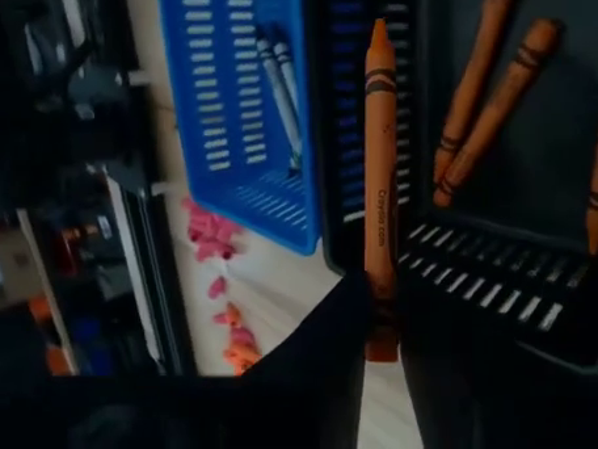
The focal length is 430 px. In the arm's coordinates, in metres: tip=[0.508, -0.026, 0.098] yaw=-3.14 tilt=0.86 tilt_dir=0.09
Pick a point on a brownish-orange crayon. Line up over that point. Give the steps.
Brownish-orange crayon: at (379, 173)
Going straight down, the gripper lands at: (551, 205)
Offset right in the image ≈ -0.009 m
Offset up in the image ≈ 0.028 m
Image right, in the arm's axes = (cos(yaw), sin(yaw)) = (cos(-3.14), sin(-3.14)) = (-1.000, -0.002)
Image up, in the arm's axes = (-sin(yaw), cos(yaw)) = (0.002, -1.000)
Move = offset right × image right + offset up × image up = -0.009 × (-1.000, -0.002) + 0.028 × (0.002, -1.000) = (0.009, -0.028) m
New position = tip + move = (0.508, -0.026) + (0.009, -0.028) = (0.517, -0.054) m
Length of the move = √(0.009² + (-0.028)²) = 0.029 m
Lined up before moving (within 0.02 m)? 0.029 ≥ 0.02, so no
